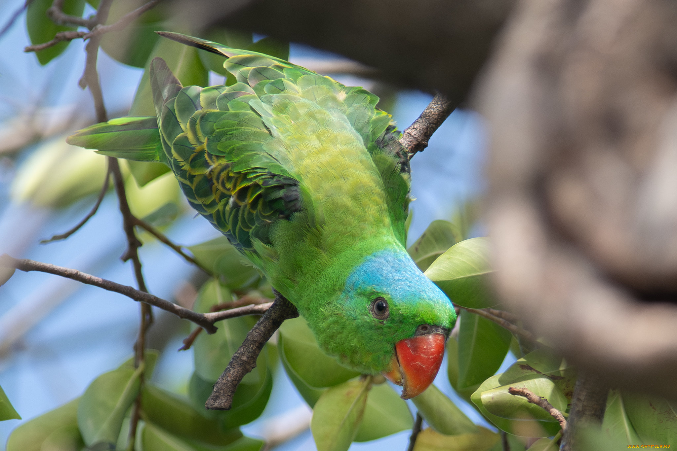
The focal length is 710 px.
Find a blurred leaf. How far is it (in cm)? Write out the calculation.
Location: (222, 339)
Edge pixels: (208, 282), (243, 382)
Apparent size = √((243 − 208)² + (382 − 282)²) = 106 px
Real size ≈ 6.0 cm
Depth = focal length × real size ÷ apparent size = 710 × 6.0 ÷ 106 = 40.2 cm
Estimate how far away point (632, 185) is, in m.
0.180
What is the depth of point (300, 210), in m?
0.408
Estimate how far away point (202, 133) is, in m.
0.439
